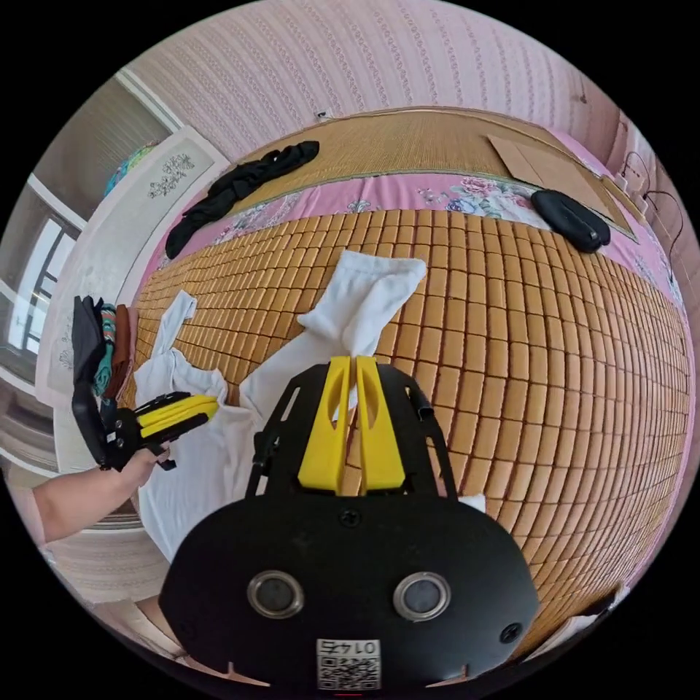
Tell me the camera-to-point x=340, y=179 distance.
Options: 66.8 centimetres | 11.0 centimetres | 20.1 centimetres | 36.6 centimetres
36.6 centimetres
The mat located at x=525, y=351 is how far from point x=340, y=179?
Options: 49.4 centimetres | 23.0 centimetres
49.4 centimetres
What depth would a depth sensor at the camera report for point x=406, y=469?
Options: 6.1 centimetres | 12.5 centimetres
6.1 centimetres
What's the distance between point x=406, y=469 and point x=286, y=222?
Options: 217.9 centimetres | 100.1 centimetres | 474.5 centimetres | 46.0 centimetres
46.0 centimetres
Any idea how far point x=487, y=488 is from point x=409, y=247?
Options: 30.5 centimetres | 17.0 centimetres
30.5 centimetres
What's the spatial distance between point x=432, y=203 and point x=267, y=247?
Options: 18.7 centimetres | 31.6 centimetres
31.6 centimetres
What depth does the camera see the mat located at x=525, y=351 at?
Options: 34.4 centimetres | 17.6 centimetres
17.6 centimetres
